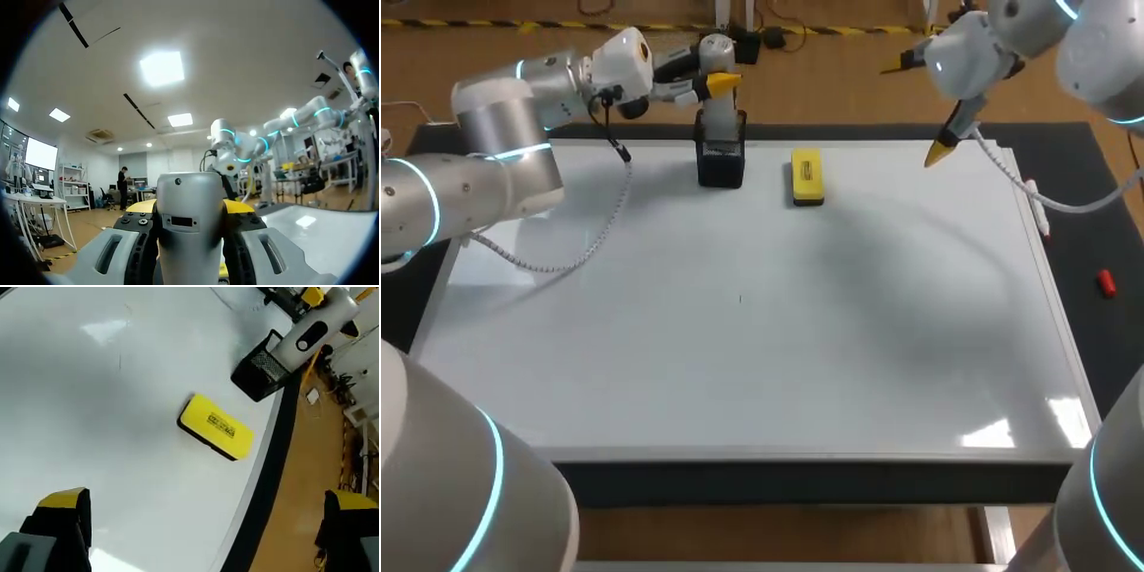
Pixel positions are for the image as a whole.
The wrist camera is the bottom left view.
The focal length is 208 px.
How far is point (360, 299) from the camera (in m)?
1.26
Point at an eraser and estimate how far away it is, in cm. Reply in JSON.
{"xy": [214, 426], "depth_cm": 28.6}
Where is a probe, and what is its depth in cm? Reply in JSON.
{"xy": [318, 327], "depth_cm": 23.6}
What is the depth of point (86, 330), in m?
0.27
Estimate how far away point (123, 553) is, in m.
0.18
